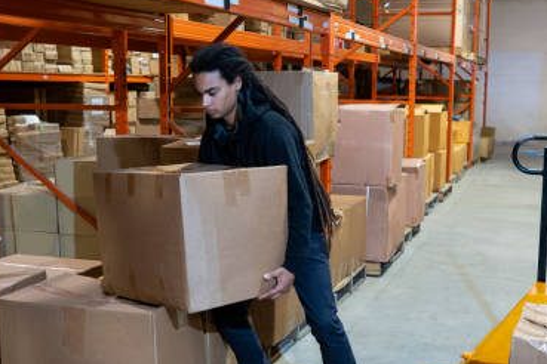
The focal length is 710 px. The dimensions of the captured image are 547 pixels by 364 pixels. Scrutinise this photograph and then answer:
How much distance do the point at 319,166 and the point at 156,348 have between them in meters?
2.54

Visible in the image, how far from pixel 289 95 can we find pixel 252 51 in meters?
3.68

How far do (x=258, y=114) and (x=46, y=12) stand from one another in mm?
1715

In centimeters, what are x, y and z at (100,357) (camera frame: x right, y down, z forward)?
(-69, 70, 285)

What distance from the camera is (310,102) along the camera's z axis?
4518 millimetres

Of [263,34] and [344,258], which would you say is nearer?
[344,258]

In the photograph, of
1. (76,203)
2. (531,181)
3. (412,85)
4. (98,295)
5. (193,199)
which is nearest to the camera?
(193,199)

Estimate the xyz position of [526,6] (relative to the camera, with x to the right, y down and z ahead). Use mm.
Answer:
(7771, -5387, 21375)

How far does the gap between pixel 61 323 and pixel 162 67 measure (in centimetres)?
274

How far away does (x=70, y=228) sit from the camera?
471 cm

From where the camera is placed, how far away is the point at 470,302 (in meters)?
5.21

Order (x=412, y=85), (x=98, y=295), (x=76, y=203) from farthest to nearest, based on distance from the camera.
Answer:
(x=412, y=85) > (x=76, y=203) > (x=98, y=295)

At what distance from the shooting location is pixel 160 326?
2825mm

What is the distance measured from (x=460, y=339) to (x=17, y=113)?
838cm

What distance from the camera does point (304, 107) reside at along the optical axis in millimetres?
4527

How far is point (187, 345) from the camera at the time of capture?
3077mm

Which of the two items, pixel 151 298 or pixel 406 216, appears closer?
pixel 151 298

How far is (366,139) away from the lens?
19.1 ft

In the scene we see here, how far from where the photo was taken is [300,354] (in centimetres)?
420

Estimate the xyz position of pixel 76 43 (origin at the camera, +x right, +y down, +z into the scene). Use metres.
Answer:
(-1.68, -1.18, 6.22)

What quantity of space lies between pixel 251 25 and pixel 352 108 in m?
2.59

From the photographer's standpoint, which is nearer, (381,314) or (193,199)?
(193,199)

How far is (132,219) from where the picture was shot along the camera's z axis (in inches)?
107
